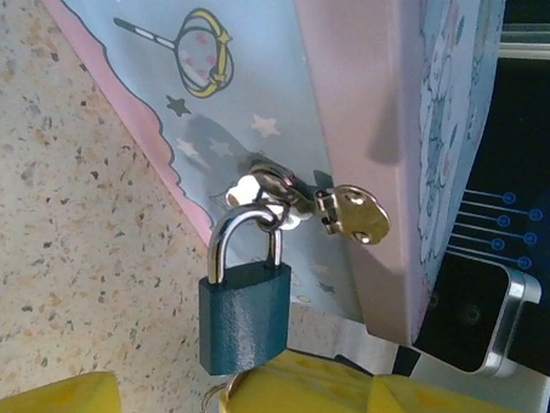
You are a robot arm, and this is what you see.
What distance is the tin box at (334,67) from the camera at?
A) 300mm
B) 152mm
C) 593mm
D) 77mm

D

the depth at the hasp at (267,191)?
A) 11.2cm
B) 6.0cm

A

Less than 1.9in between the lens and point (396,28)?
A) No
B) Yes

A

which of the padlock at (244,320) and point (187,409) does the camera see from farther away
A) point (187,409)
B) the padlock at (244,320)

A

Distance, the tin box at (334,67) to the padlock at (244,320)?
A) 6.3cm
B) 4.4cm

A

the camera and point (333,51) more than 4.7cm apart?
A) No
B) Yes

B

